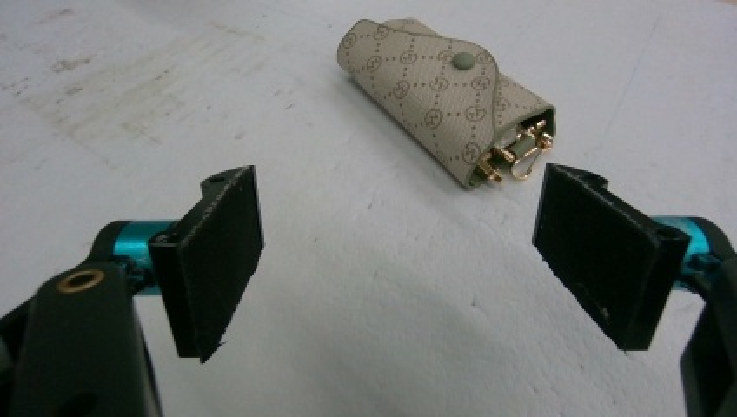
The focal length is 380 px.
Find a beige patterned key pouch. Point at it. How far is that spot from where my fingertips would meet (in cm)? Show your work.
Where the fingertips would meet: at (397, 230), depth ≈ 11.2 cm
Beige patterned key pouch: at (482, 124), depth ≈ 15.5 cm
Forward = object depth − fingertip depth = 15.5 − 11.2 = 4.3 cm
Right of the fingertips ≈ 3.8 cm
Down from the fingertips ≈ -4.1 cm
Total distance = √(forward² + right² + down²) = √(4.3² + 3.8² + (-4.1)²) = 7.1 cm
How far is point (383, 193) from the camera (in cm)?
16.9
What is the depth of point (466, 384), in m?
0.122
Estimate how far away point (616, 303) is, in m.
0.080
